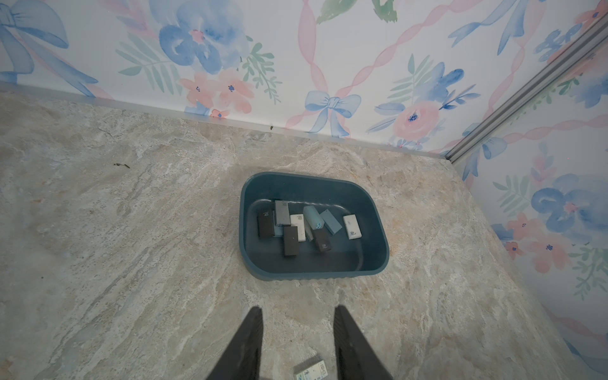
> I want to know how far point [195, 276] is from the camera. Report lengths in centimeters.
About 30.3 cm from the camera.
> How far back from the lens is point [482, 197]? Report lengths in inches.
It's roughly 26.5 in from the lens.
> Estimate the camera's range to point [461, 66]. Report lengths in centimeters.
It's about 50.2 cm away.
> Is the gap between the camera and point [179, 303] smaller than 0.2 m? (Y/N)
N
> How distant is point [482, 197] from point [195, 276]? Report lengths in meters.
That's roughly 0.820 m.
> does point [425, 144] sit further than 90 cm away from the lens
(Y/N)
N
